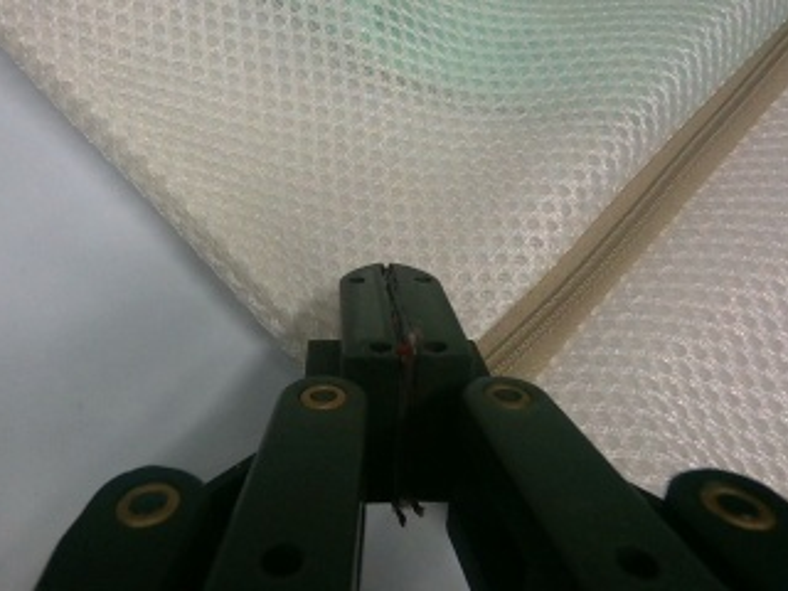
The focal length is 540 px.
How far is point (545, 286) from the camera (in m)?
0.12
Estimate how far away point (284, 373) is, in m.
0.11
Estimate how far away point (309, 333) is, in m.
0.10
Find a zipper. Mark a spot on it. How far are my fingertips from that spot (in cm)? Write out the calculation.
Where the fingertips would meet: at (380, 331), depth ≈ 11.4 cm
Zipper: at (663, 185), depth ≈ 13.4 cm
Ahead = object depth − fingertip depth = 13.4 − 11.4 = 2.0 cm
Right of the fingertips ≈ 7.4 cm
Down from the fingertips ≈ -3.5 cm
Total distance = √(ahead² + right² + down²) = √(2.0² + 7.4² + (-3.5)²) = 8.4 cm
